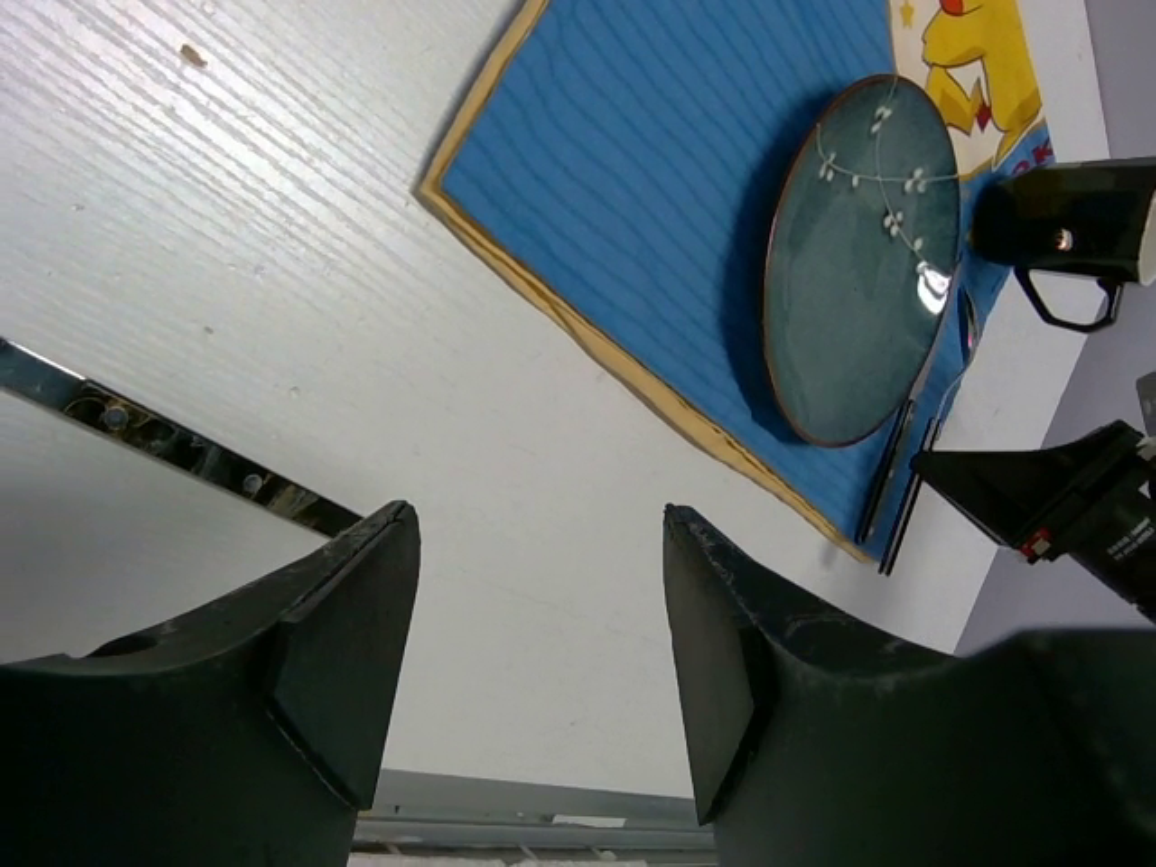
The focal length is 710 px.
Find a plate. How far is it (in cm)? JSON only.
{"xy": [864, 230], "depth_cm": 43.3}
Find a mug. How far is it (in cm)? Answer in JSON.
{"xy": [1077, 217], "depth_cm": 48.4}
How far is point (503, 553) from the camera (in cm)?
32.5
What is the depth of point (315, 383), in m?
0.251
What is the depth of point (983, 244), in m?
0.546
